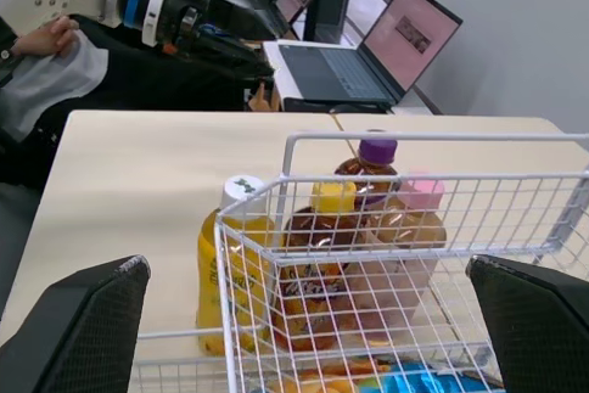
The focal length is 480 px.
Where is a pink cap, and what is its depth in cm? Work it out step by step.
Location: (428, 196)
Edge pixels: (421, 179), (421, 211)
Size in pixels = 211 - 179 = 32 px
Real size: about 2.2 cm
Depth = focal length * real size / size in pixels = 480 * 2.2 / 32 = 33.0 cm
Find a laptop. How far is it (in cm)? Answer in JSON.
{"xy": [375, 72], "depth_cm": 115.3}
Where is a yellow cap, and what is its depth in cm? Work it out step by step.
Location: (331, 198)
Edge pixels: (312, 197), (354, 197)
Size in pixels = 354 - 312 = 42 px
Real size: about 2.8 cm
Depth = focal length * real size / size in pixels = 480 * 2.8 / 42 = 32.0 cm
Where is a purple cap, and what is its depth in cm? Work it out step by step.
Location: (377, 151)
Edge pixels: (359, 152), (394, 152)
Size in pixels = 394 - 359 = 35 px
Real size: about 2.2 cm
Depth = focal length * real size / size in pixels = 480 * 2.2 / 35 = 30.2 cm
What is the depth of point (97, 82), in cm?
106.7
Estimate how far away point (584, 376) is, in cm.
6.7
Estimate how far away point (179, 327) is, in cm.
39.9
